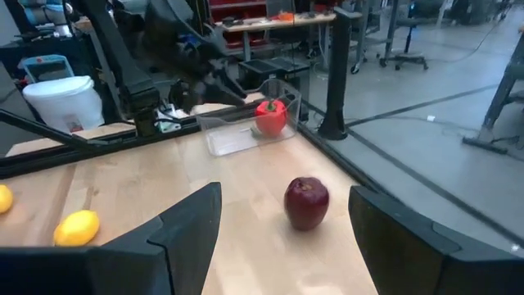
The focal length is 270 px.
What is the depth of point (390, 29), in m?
3.703
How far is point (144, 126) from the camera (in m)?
0.680
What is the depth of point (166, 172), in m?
0.587
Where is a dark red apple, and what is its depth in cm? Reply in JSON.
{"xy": [306, 197], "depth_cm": 38.8}
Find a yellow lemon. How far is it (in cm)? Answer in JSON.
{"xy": [77, 229], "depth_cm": 40.7}
